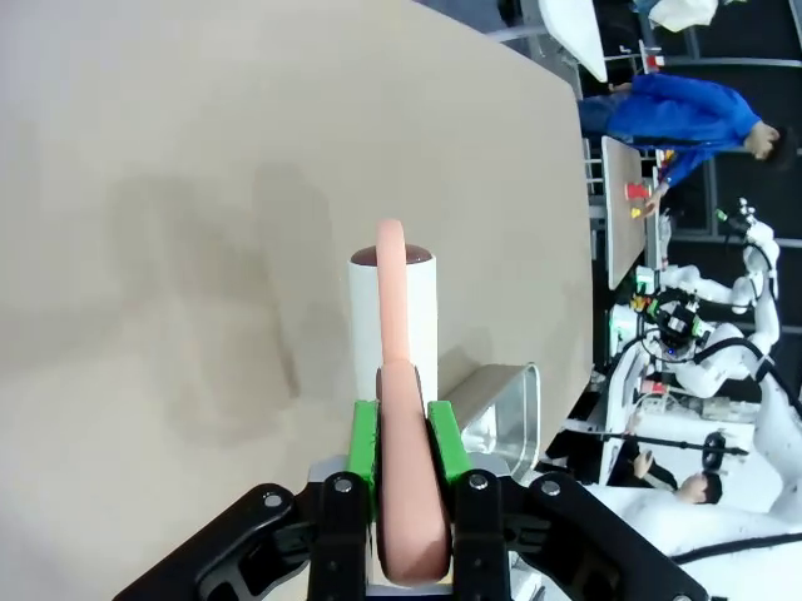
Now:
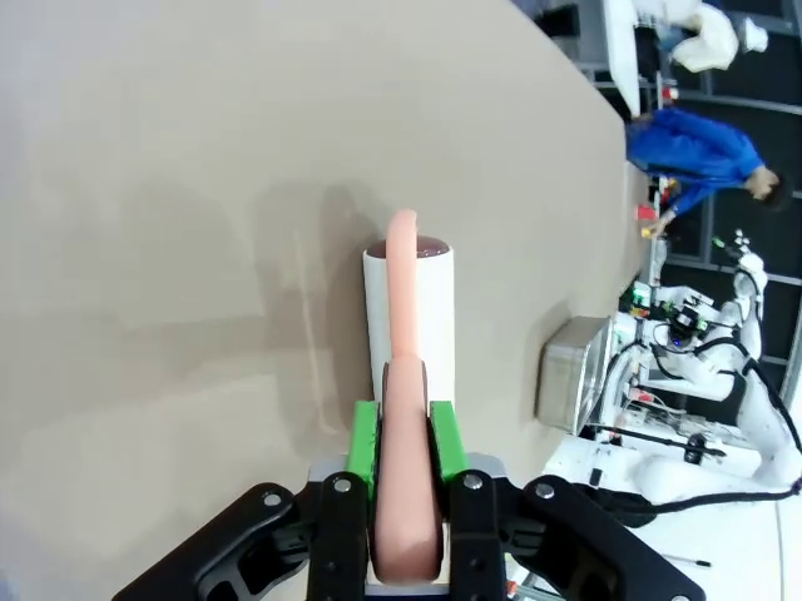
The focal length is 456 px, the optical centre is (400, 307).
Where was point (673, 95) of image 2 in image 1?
[659, 63]
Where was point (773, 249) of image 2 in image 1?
[783, 212]
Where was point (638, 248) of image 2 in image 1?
[633, 231]
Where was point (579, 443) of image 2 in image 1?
hidden
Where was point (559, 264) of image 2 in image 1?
hidden
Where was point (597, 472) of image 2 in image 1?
hidden
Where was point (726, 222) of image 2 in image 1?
[728, 189]
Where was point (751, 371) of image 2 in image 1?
[766, 375]
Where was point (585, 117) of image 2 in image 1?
[474, 79]
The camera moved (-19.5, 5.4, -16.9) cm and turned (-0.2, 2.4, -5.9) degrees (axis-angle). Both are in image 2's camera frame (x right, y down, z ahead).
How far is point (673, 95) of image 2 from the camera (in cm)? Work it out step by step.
Same point in image 1: (659, 63)
Lens distortion: too large to triangulate
Depth ≈ 343.4 cm
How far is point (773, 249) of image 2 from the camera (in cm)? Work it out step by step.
Same point in image 1: (783, 212)
Lens distortion: too large to triangulate
Depth ≈ 332.8 cm
